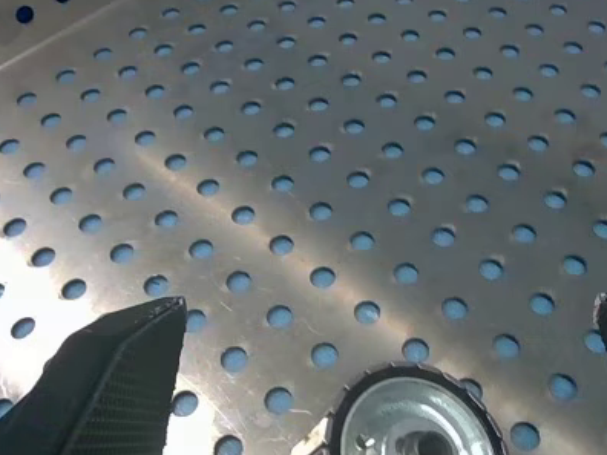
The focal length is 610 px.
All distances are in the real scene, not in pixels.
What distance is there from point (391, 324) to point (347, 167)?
58mm

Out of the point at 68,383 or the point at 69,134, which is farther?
the point at 69,134

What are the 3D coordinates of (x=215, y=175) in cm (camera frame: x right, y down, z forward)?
(-2.9, -1.7, 20.2)

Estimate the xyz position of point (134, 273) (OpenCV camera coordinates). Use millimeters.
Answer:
(-50, 13, 181)

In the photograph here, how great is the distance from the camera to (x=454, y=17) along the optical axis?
24.7 centimetres

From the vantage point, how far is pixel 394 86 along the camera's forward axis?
22.4 cm

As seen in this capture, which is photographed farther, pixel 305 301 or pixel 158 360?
pixel 305 301

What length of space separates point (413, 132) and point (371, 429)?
4.79 inches

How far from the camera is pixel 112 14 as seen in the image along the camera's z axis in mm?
252

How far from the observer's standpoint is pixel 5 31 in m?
0.231

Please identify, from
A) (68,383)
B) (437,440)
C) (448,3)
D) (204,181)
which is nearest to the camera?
(68,383)

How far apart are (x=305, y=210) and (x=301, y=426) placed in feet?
0.226

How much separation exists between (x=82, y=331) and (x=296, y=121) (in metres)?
0.146

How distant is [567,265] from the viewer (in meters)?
0.179

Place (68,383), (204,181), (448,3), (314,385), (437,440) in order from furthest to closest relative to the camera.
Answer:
1. (448,3)
2. (204,181)
3. (314,385)
4. (437,440)
5. (68,383)

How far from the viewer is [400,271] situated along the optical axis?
18.0 cm

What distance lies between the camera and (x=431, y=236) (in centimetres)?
18.5

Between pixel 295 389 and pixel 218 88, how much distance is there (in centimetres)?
12.2

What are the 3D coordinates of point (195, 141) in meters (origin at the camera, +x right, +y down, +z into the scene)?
(-0.037, -0.030, 0.211)

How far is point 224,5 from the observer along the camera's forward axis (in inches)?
10.00

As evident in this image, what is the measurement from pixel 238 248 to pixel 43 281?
0.058 m

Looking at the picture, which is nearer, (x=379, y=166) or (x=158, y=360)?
(x=158, y=360)

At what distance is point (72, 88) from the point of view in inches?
8.97
